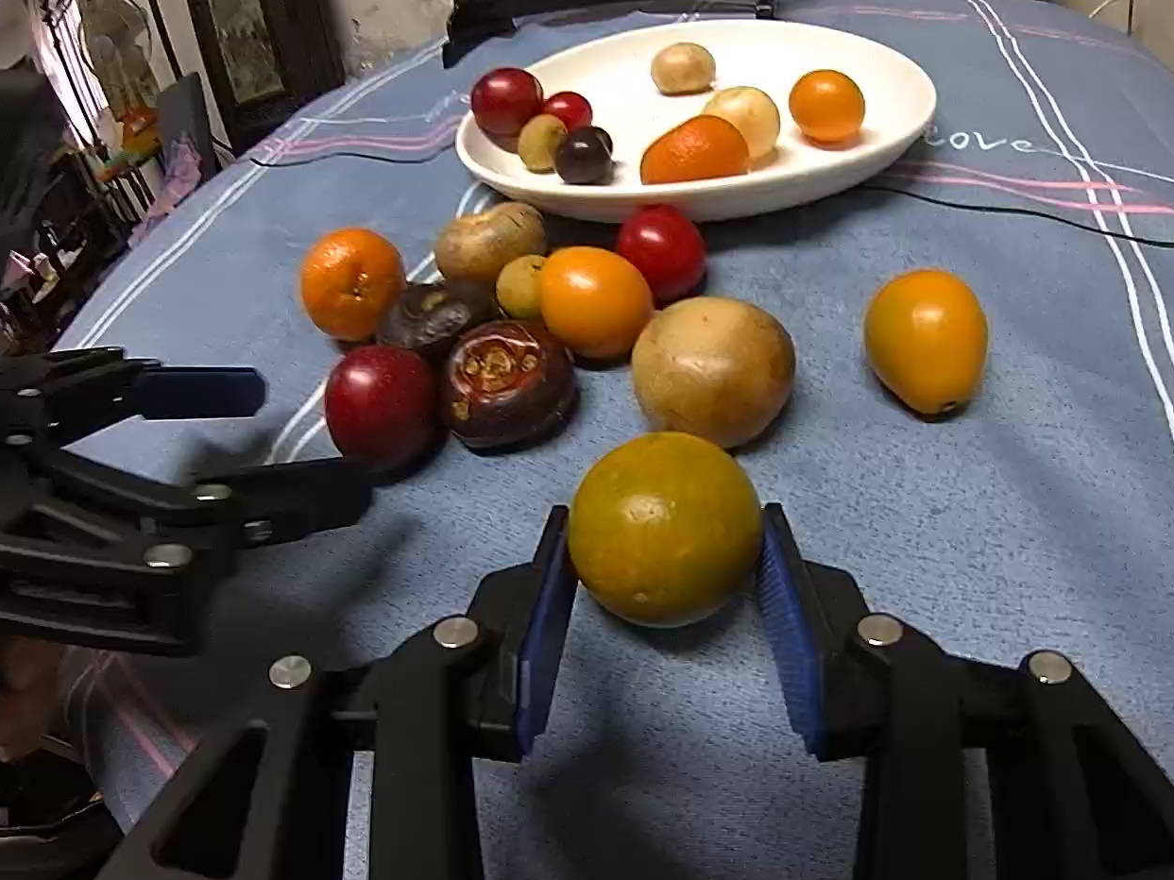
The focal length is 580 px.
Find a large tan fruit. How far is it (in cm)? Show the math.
Pixel: (712, 365)
Opposite edges: (635, 346), (789, 390)
Apparent size = √((789 - 635)² + (390 - 346)²) = 160 px
True size ≈ 4.3 cm
Distance from the camera = focal length · true size / apparent size = 580 · 4.3 / 160 = 15.6 cm
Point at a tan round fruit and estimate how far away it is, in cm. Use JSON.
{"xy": [749, 110], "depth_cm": 23.4}
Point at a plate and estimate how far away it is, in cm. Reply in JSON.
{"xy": [764, 54], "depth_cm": 34.8}
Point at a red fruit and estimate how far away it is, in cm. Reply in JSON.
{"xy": [382, 391], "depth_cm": 15.2}
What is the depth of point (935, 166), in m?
0.25
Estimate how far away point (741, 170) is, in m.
0.21
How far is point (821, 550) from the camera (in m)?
0.13
